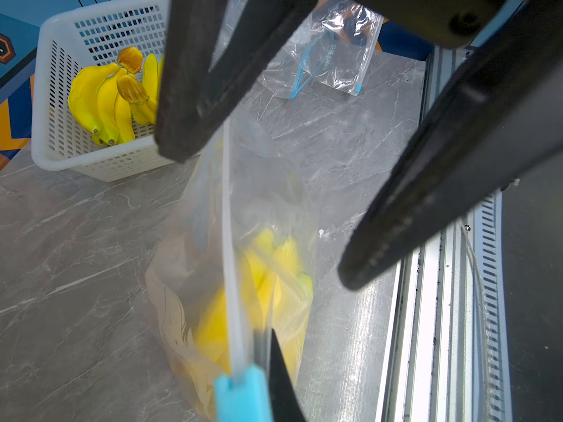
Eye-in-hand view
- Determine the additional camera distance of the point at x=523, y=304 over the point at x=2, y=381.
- around 0.090 m
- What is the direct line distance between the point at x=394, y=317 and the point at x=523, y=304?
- around 0.190 m
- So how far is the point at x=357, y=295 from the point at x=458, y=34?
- around 0.334 m
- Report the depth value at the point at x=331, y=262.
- around 0.374 m
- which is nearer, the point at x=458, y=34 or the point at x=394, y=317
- the point at x=458, y=34
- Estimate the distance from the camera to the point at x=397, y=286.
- around 0.370 m
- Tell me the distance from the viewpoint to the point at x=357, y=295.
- around 0.358 m
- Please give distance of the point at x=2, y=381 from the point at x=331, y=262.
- around 0.466 m
